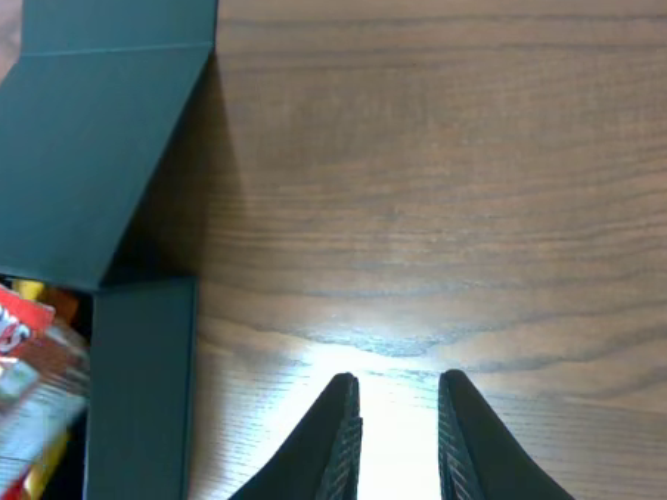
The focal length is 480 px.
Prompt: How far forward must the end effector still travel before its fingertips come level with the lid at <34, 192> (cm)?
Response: 22.5 cm

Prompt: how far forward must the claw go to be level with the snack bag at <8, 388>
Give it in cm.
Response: 14.2 cm

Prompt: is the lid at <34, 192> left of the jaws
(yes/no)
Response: yes

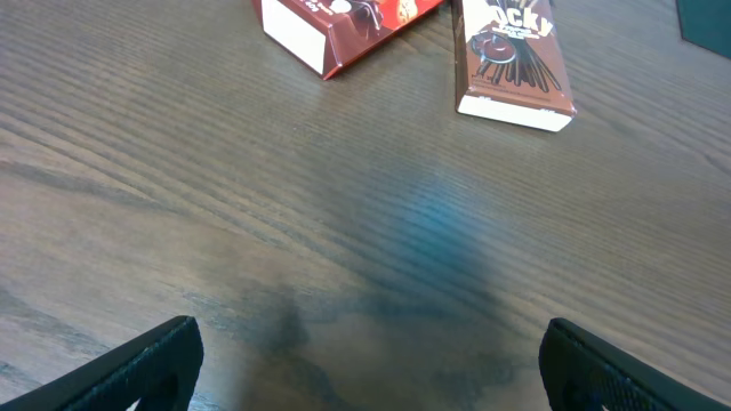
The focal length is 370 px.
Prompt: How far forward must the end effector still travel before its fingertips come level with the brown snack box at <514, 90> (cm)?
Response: 17.7 cm

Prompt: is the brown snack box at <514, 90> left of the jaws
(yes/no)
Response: no

